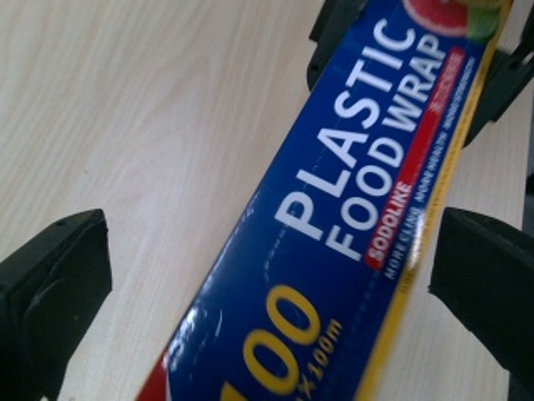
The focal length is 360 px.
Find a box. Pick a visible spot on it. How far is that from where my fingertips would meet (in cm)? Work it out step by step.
Where the fingertips would meet: pixel (266, 224), depth: about 11.4 cm
Box: pixel (332, 218), depth: about 10.2 cm
Ahead = object depth - fingertip depth = 10.2 - 11.4 = -1.2 cm
Right of the fingertips: about 1.8 cm
Down from the fingertips: about -0.3 cm
Distance = sqrt(ahead^2 + right^2 + down^2) = sqrt((-1.2)^2 + 1.8^2 + (-0.3)^2) = 2.2 cm
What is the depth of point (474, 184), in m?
0.24
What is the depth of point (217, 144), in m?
0.24
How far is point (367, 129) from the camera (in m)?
0.11
